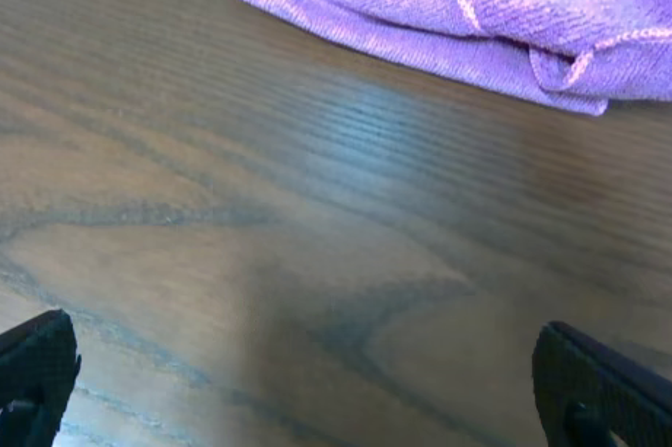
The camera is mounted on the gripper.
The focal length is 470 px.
Query: how far is the purple microfibre cloth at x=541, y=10 in front of gripper along the direction its pointing
Result: 130 mm more.
Query: How much lateral travel brings the tool tip in line with the purple microfibre cloth?
Result: Close to 96 mm to the right.
Query: In the end effector's frame, what's the up/down move from the current aim to the purple microfibre cloth?
Result: It's 55 mm up.
